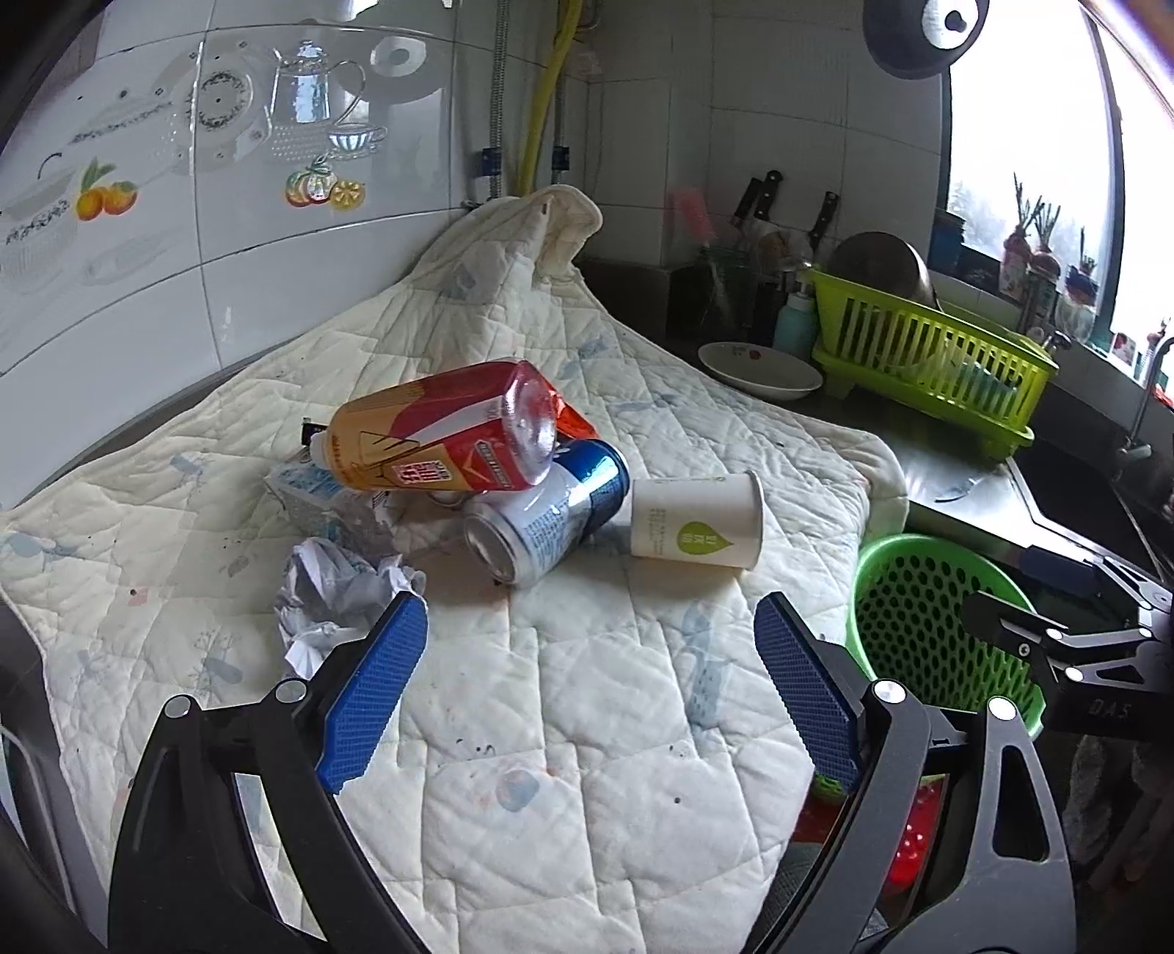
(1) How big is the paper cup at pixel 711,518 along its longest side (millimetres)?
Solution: ~83 mm
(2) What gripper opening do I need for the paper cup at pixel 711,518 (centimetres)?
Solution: ~5.4 cm
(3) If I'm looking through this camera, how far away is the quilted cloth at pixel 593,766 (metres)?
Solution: ~0.190 m
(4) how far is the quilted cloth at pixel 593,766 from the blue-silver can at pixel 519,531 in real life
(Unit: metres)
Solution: ~0.134 m
